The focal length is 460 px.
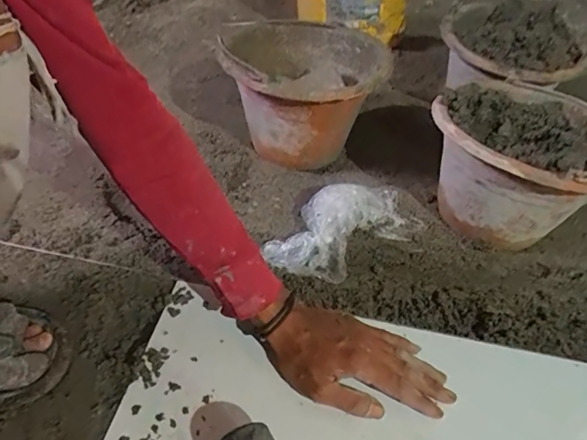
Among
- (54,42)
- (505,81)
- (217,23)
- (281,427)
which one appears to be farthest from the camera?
(217,23)

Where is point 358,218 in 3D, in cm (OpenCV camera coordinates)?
(9.3, -0.2, 65.1)

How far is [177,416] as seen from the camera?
0.427 meters

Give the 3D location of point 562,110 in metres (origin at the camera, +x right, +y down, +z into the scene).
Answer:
(0.387, -0.158, 0.655)

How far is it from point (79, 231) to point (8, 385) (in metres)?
0.220

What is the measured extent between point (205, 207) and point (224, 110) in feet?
1.751

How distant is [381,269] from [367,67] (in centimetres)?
33.0

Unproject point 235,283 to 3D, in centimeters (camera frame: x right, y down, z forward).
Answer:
(-5.5, 6.0, 43.3)

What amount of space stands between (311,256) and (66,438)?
0.335 meters

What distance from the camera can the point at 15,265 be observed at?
1.846 ft

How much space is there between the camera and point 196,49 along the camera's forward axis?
1.062 meters

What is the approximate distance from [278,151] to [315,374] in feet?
1.305

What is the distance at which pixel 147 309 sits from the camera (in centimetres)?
52.2

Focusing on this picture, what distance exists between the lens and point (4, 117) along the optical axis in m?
0.260

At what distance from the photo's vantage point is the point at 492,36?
81.3 centimetres

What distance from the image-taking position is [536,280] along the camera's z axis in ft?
1.997

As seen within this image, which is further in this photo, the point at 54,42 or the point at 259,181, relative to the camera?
the point at 259,181

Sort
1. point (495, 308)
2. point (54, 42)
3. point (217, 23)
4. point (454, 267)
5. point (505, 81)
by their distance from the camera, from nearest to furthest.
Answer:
point (54, 42), point (495, 308), point (454, 267), point (505, 81), point (217, 23)

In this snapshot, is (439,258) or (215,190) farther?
(439,258)

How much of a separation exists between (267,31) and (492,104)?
1.255 ft

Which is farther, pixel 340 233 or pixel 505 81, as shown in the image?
pixel 505 81

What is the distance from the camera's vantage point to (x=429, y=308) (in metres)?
0.558

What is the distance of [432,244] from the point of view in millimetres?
639
